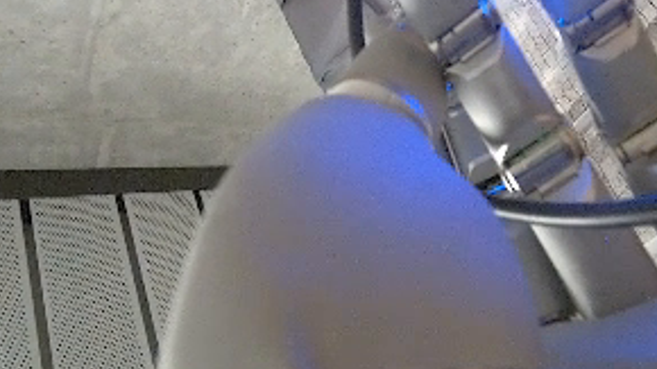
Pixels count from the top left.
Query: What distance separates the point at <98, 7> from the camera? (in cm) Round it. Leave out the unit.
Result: 112
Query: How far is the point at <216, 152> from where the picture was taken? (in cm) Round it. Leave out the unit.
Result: 159
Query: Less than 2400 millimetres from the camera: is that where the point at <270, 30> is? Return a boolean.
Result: True
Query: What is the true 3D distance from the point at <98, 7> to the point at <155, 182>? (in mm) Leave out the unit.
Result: 509
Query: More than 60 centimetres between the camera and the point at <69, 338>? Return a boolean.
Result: True
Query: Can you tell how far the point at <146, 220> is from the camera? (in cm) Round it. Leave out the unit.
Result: 143
